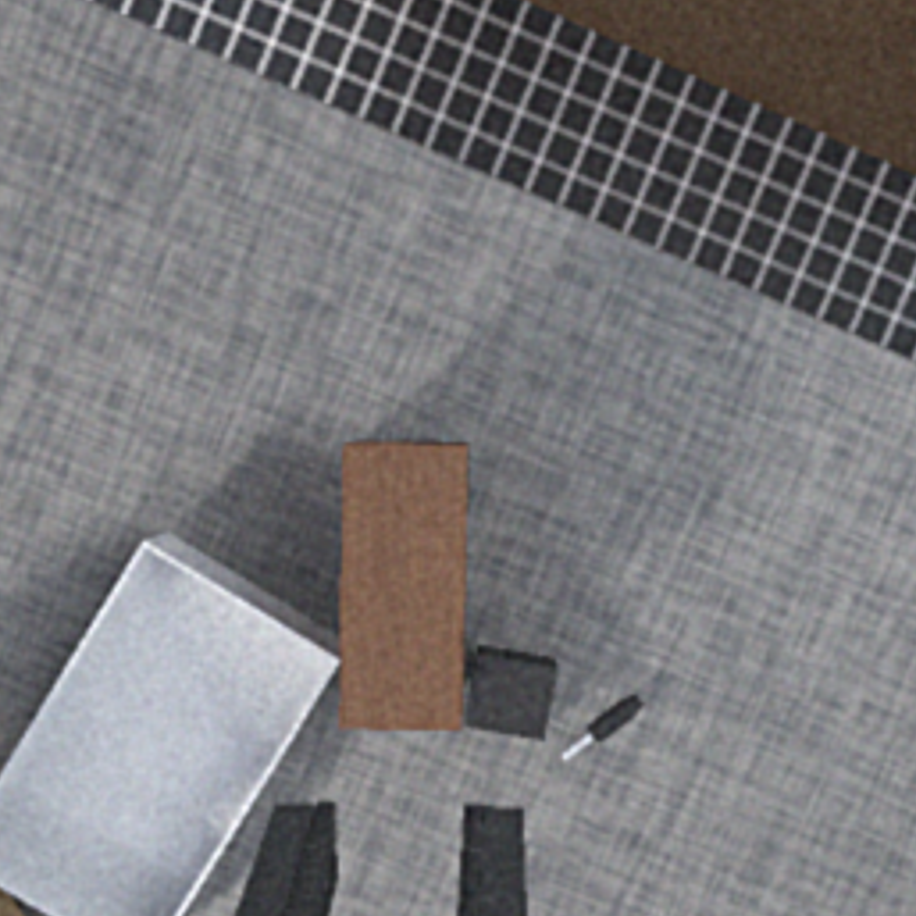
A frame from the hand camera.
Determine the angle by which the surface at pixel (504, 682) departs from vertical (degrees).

Around 89°.

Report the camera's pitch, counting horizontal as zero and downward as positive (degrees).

Around 88°.

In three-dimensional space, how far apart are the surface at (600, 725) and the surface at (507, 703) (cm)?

Around 5 centimeters.

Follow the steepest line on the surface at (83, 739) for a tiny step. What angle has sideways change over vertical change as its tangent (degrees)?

Around 90°.

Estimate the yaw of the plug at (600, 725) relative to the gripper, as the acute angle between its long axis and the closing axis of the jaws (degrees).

Around 38°.

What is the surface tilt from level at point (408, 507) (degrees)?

Around 0°.

